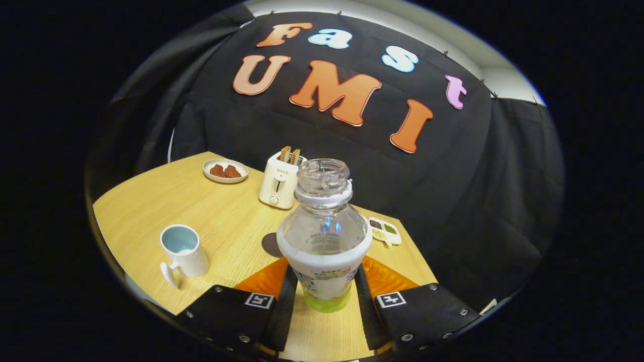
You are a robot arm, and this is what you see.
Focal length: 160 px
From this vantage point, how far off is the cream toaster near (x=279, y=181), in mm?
About 481 millimetres.
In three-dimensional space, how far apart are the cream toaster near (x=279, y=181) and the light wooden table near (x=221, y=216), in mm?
About 209 millimetres.
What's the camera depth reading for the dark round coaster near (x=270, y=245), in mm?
About 353 millimetres.
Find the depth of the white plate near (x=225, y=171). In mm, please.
About 595 millimetres.
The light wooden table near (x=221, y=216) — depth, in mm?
About 377 millimetres.
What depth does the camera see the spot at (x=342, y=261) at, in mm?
About 82 millimetres.
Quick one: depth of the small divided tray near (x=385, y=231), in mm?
About 573 millimetres.
